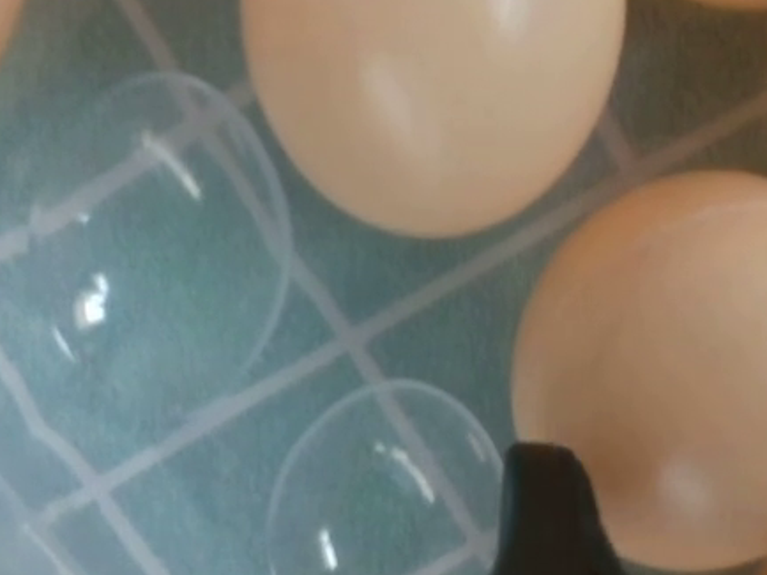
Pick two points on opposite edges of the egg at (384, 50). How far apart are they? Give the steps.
Real span: about 4.1 cm
Endpoints: (246, 50), (619, 50)
Span in pixels = 619 - 246 = 373 px
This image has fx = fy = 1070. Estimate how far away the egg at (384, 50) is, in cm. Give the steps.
Distance = focal length * real span / span in pixels = 1070 * 4.1 / 373 = 11.8 cm
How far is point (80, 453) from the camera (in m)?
0.17
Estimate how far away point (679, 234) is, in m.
0.12
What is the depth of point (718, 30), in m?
0.15
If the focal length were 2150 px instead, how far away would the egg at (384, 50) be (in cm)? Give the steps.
Distance = focal length * real span / span in pixels = 2150 * 4.1 / 373 = 23.6 cm
